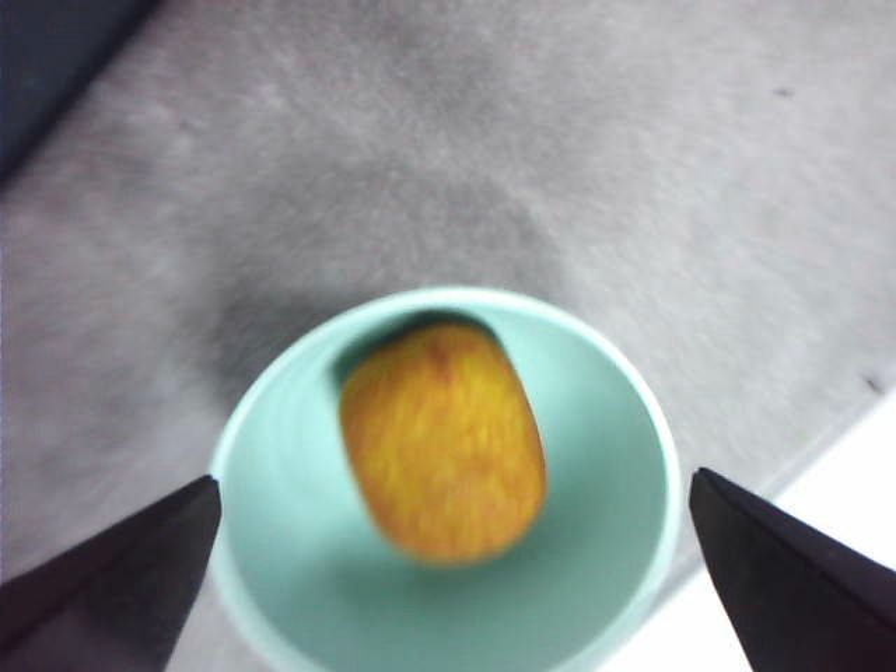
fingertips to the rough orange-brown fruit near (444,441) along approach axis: 4.4 cm
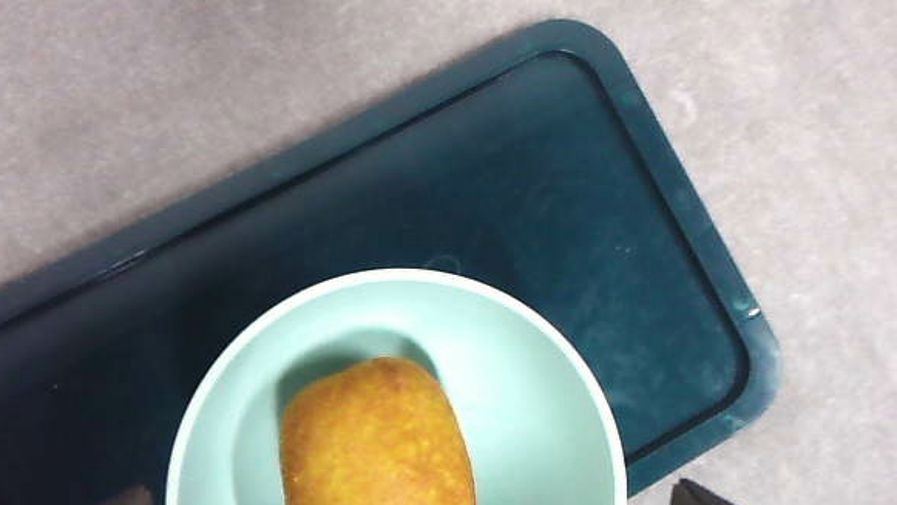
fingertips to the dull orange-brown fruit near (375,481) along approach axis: 6.4 cm
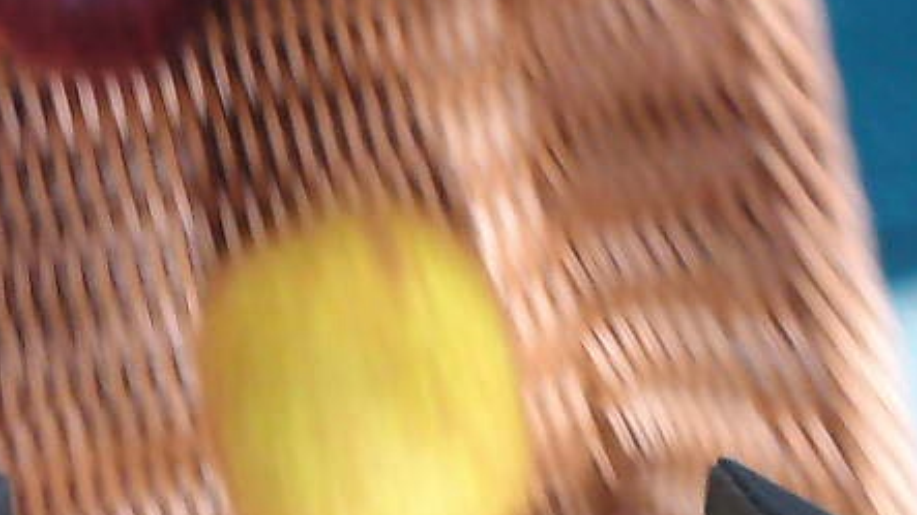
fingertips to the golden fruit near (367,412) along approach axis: 3.1 cm
